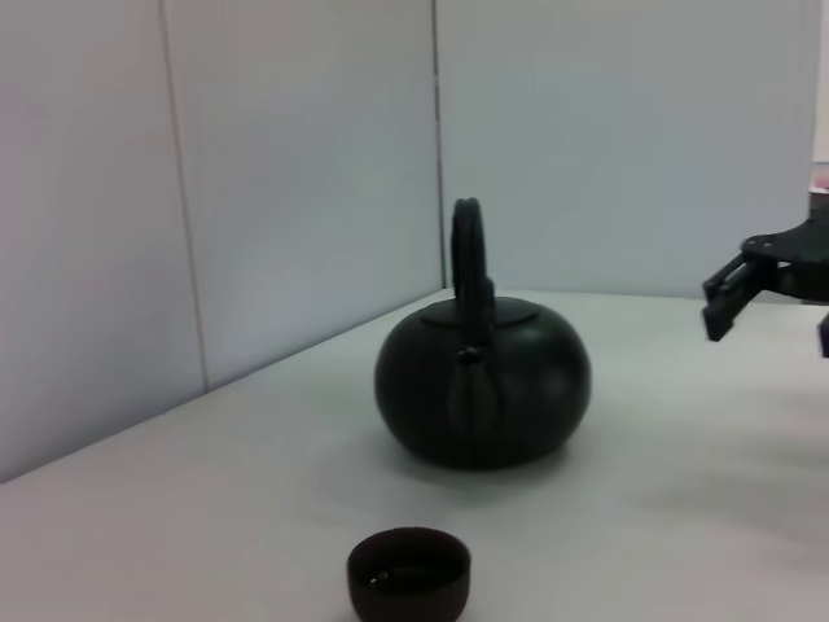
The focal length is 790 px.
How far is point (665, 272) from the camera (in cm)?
86.1
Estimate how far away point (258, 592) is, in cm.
35.9
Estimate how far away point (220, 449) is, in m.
0.530
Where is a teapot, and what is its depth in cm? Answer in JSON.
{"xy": [482, 388], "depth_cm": 39.5}
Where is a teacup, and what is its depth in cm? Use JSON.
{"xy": [408, 574], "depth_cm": 33.0}
